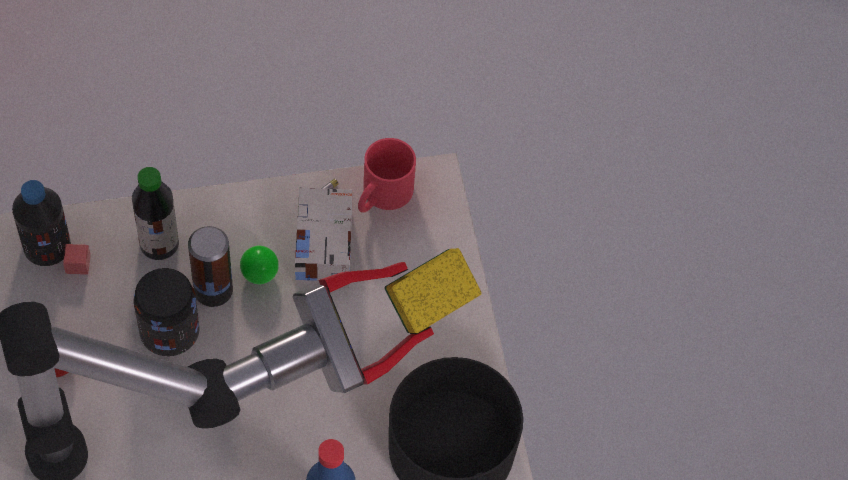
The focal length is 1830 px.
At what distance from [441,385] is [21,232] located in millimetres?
593

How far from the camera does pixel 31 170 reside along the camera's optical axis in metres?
3.570

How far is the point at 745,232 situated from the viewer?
3.579 metres

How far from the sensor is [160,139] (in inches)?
142.53

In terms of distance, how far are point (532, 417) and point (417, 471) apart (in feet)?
3.610

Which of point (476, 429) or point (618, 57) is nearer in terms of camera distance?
point (476, 429)

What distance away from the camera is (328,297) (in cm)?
223.4

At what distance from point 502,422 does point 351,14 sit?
5.192 feet

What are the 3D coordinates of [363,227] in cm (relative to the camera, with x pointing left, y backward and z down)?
(8.4, -254.6, -1.7)

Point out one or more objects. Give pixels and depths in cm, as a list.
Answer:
- box (322, 234): 246.3 cm
- jar (166, 312): 234.1 cm

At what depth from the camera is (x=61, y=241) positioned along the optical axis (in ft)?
8.075

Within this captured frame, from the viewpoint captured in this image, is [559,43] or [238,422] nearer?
[238,422]

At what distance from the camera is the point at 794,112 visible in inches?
146.73

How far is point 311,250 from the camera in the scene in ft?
8.038

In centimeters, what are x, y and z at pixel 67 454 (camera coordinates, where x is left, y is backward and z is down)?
(45.1, -231.1, 27.1)

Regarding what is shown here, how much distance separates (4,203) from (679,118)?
53.18 inches

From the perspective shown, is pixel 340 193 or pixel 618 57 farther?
pixel 618 57

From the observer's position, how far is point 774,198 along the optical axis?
11.880 ft
